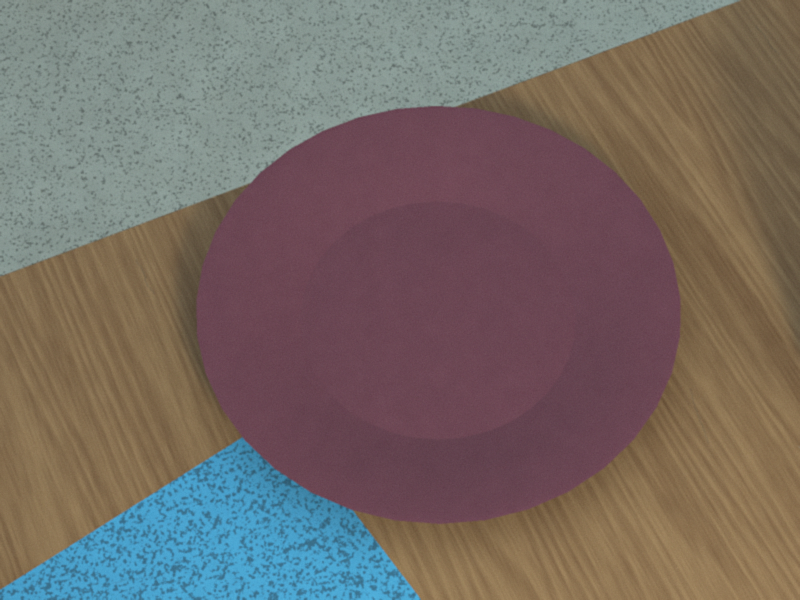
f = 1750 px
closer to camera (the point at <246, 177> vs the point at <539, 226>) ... The point at <539, 226>.
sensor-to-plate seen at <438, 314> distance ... 95.3 cm.
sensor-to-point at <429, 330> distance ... 94.8 cm.
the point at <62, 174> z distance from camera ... 216.0 cm.
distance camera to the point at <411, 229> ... 98.1 cm.
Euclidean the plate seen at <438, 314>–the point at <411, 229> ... 5.7 cm.
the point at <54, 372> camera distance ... 94.3 cm.
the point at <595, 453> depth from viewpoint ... 89.3 cm.
